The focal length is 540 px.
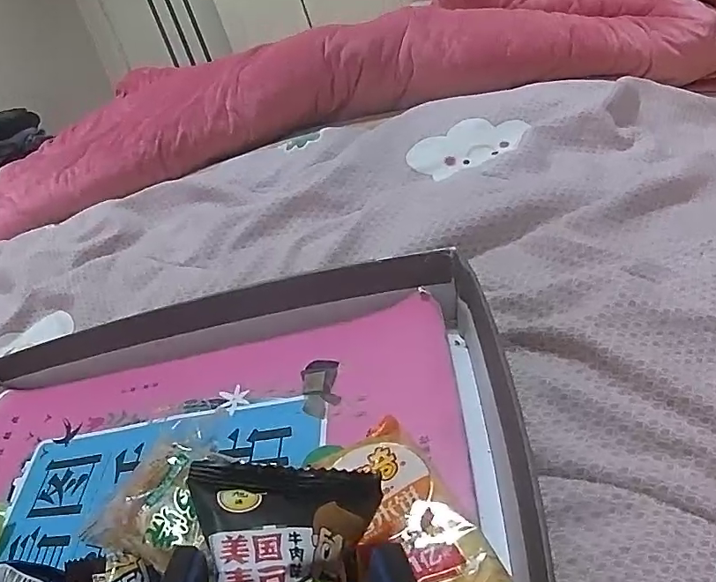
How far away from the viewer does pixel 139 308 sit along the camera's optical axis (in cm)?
35.1

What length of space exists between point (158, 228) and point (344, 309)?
24.7 cm

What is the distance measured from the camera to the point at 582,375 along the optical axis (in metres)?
0.20

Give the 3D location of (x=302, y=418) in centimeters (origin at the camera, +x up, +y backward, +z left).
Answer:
(-5.4, -22.6, 2.3)

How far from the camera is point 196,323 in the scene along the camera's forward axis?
28.3cm

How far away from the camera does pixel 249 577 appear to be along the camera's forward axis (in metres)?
0.11

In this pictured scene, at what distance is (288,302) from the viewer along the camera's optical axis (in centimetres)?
27.7

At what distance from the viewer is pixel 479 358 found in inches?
8.64

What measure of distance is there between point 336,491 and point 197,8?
11.052 feet

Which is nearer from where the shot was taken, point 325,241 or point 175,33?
point 325,241

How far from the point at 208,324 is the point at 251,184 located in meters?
0.20

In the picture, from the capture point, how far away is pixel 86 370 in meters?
0.30

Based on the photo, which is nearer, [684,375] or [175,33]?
[684,375]

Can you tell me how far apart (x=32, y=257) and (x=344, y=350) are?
0.36m

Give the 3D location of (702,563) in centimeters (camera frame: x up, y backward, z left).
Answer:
(-7.7, -13.2, -11.5)

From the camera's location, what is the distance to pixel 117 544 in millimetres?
139

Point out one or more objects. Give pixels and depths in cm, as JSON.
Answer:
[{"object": "pink quilt", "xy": [389, 61], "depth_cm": 63.8}, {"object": "bed", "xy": [697, 352], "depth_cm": 19.5}]

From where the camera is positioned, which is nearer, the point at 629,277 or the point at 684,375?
the point at 684,375
